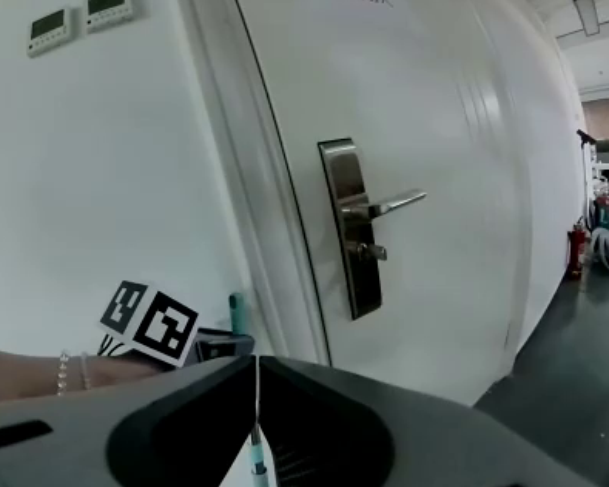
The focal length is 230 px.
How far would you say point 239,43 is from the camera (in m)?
0.290

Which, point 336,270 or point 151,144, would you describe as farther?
point 336,270

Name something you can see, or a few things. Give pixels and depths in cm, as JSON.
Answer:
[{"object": "door", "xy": [418, 114], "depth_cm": 46.7}]

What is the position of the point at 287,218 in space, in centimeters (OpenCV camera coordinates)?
(-2.6, -4.0, 36.2)

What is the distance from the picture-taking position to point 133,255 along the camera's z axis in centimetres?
27.8

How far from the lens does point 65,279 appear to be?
233 mm

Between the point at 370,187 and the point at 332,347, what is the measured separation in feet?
1.039

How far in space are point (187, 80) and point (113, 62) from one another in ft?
0.407

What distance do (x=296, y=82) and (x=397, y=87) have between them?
0.237 meters

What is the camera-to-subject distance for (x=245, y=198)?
31.6cm

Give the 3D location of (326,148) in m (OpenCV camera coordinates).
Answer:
(0.039, -0.159, 0.379)

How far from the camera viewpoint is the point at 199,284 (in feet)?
1.069

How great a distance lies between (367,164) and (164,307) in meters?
0.398

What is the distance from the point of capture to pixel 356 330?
46.7cm

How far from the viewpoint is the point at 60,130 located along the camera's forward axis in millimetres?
202

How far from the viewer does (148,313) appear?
17.0 cm

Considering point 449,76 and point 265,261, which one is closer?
point 265,261
